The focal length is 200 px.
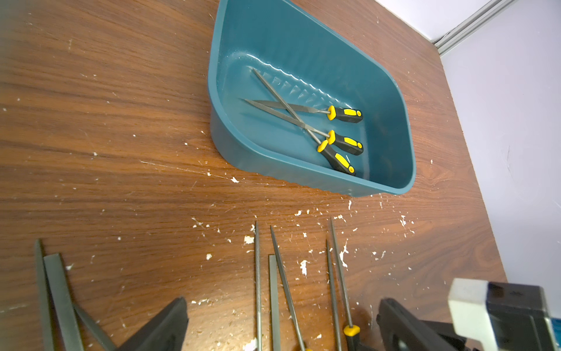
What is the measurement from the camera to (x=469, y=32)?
1.808ft

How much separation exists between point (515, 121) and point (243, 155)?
701 mm

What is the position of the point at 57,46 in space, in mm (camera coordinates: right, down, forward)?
(-176, -107, 155)

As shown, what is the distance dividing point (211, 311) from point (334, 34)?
29.1 cm

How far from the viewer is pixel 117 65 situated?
0.564ft

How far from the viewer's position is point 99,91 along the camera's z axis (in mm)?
161

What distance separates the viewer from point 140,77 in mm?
179

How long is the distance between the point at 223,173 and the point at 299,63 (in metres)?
0.17

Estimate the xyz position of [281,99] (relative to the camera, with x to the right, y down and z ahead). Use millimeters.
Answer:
(1, -104, 241)

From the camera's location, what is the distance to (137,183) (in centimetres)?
16.0

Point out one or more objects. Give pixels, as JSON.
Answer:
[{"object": "teal storage box", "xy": [273, 165]}]

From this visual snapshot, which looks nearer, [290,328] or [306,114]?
[290,328]

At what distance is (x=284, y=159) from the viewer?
5.95 inches

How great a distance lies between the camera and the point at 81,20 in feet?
0.55

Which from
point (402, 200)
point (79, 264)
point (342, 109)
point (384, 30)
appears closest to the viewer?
point (79, 264)

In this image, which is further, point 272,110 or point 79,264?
point 272,110

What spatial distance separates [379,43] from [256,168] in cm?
43.6

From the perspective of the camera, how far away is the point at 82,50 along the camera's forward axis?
0.16m
